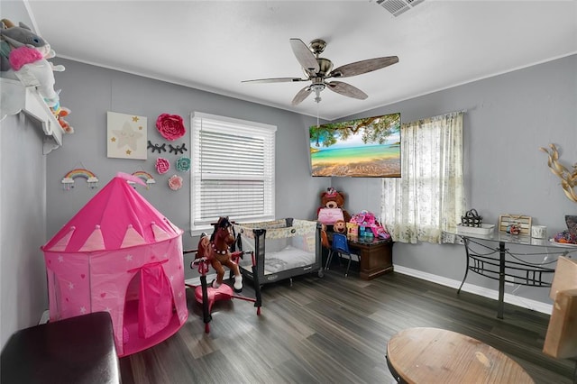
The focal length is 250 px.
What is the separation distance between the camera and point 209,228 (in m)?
3.35

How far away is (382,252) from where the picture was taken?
12.0 ft

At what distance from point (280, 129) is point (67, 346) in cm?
352

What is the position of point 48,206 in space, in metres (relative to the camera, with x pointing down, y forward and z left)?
(0.14, 2.40, 2.32)

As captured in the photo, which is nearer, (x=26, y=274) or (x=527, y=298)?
(x=26, y=274)

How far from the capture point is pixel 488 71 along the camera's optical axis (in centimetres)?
279

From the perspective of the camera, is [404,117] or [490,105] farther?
[404,117]

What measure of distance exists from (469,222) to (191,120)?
356 cm

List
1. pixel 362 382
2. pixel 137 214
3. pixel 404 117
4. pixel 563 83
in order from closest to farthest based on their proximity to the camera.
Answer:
pixel 362 382 → pixel 137 214 → pixel 563 83 → pixel 404 117

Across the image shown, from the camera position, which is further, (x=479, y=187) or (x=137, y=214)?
(x=479, y=187)

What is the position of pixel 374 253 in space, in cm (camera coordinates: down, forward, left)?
(88, 353, -122)

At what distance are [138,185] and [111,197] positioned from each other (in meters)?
0.85

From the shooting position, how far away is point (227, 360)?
1.86 m

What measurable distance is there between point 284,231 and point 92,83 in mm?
2632

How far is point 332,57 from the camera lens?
2455 millimetres

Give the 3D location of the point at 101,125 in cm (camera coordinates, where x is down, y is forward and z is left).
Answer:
(-70, 265, 199)

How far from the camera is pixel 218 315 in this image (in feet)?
8.18

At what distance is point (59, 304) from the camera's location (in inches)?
69.7

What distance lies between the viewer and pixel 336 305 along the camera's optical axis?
8.96 ft

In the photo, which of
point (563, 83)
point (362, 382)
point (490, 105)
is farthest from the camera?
point (490, 105)

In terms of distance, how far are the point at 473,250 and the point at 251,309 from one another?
2740 mm

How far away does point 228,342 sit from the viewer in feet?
6.81

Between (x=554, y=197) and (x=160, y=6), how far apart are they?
392 centimetres
